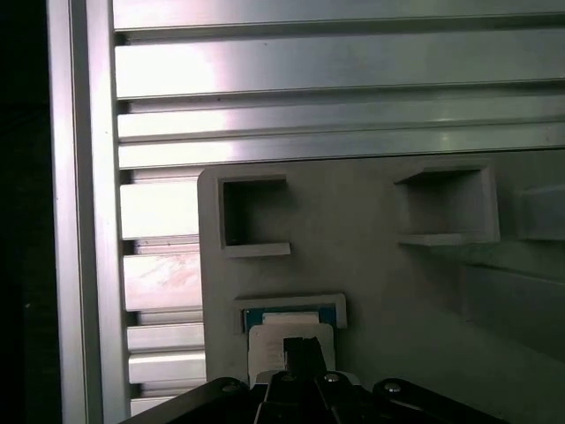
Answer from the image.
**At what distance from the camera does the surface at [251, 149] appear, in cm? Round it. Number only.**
20

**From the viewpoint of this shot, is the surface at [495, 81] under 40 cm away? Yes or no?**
Yes

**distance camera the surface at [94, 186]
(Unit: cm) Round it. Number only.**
20

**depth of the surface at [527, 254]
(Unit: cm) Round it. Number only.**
20

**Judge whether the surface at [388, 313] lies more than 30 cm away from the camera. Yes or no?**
No

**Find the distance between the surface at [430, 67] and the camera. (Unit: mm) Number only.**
202

